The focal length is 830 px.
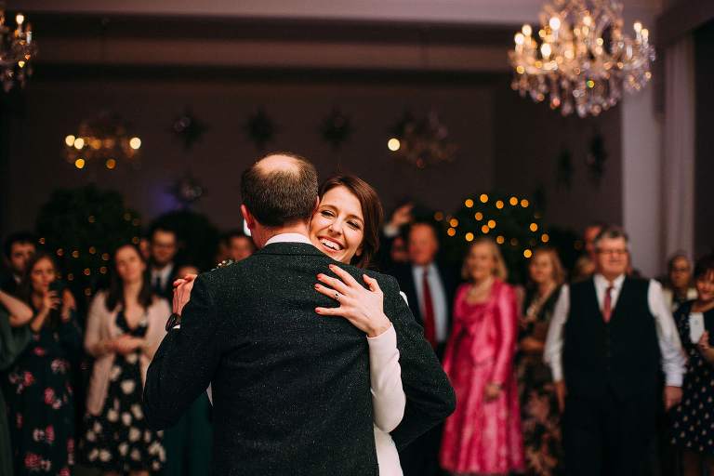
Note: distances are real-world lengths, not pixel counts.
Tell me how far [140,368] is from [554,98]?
11.4 feet

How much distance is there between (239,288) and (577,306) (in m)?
3.59

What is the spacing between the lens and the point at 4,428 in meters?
4.54

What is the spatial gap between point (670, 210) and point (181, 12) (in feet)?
15.5

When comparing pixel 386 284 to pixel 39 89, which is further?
pixel 39 89

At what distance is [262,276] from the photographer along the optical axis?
6.33 ft

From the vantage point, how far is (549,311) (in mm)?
5789

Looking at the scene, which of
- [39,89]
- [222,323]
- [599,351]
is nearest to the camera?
[222,323]

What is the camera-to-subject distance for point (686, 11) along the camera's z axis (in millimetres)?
7020

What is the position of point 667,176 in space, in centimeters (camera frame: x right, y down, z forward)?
(279, -56, 747)

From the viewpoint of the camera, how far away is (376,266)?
112 inches

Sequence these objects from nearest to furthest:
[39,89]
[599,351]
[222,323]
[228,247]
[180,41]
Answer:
1. [222,323]
2. [599,351]
3. [228,247]
4. [180,41]
5. [39,89]

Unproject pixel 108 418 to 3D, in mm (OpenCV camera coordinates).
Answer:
(-1513, 1100, 5059)

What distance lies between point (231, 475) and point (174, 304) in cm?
48

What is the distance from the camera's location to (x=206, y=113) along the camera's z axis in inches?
501

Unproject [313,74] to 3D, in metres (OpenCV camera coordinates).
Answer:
(-0.61, -2.29, 11.69)

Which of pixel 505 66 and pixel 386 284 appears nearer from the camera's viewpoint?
pixel 386 284

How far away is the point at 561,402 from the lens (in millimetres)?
5199

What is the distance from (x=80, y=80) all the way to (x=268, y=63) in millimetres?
3318

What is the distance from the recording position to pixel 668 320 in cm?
493

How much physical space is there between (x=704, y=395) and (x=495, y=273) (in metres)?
1.63

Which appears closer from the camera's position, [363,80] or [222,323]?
[222,323]

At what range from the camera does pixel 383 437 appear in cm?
225
